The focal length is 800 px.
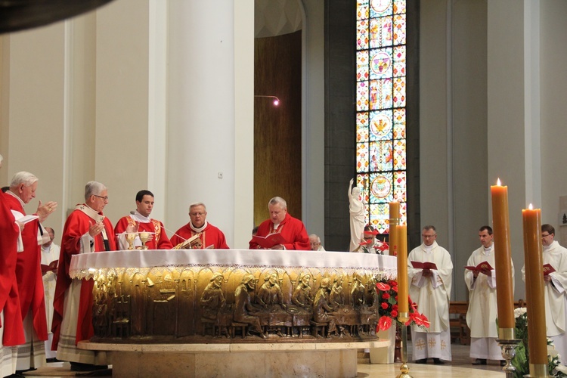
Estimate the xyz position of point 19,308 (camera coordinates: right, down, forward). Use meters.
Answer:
(-2.10, 0.95, 6.34)

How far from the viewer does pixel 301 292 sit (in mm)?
6043

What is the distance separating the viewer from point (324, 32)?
54.6ft

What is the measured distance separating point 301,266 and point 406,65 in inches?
427

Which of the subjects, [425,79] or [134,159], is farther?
[425,79]

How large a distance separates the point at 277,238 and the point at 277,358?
112cm

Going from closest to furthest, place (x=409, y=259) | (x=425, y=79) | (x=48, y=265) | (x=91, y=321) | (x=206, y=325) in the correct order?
(x=206, y=325) < (x=91, y=321) < (x=48, y=265) < (x=409, y=259) < (x=425, y=79)

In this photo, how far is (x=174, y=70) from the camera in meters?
9.13

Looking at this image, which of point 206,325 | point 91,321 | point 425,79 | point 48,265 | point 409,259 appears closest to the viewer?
point 206,325

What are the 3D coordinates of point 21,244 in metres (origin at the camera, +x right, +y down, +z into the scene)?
(-2.06, 0.44, 6.29)

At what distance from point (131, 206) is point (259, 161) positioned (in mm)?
8541

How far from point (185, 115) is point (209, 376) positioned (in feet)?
12.2

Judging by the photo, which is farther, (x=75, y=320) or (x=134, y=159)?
(x=134, y=159)

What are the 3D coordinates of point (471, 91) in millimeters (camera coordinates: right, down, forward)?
(3538, -1829, 15023)

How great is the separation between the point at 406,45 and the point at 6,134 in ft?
28.8

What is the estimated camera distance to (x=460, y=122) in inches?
595

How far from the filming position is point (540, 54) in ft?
41.0

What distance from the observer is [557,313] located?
970 cm

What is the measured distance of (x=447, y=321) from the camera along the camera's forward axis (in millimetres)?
10188

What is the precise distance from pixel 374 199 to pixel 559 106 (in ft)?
15.9

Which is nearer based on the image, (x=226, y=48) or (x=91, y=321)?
(x=91, y=321)

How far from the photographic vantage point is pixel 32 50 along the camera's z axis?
998 cm

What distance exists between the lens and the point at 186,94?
8938 millimetres
